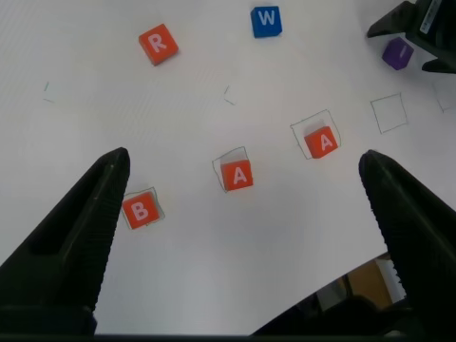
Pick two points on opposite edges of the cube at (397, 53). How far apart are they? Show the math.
Physical size ≈ 3.2 cm
Edges: (387, 48), (409, 59)
Size in pixels = √((409 - 387)² + (59 - 48)²) = 25 px
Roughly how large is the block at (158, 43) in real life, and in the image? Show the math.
Physical size ≈ 3.1 cm
Edges: (150, 30), (167, 58)
Size in pixels = √((167 - 150)² + (58 - 30)²) = 33 px
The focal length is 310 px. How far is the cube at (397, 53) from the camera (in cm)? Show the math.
Depth = focal length · physical size / size in pixels = 310 · 3.2 / 25 = 39.7 cm
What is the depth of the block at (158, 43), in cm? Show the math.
Depth = focal length · physical size / size in pixels = 310 · 3.1 / 33 = 29.1 cm
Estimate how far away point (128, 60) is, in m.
0.32
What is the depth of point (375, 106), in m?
0.41
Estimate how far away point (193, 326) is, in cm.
34.3
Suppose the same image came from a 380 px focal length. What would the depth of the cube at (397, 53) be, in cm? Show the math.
Depth = focal length · physical size / size in pixels = 380 · 3.2 / 25 = 48.6 cm
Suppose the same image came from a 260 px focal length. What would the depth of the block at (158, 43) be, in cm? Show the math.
Depth = focal length · physical size / size in pixels = 260 · 3.1 / 33 = 24.4 cm
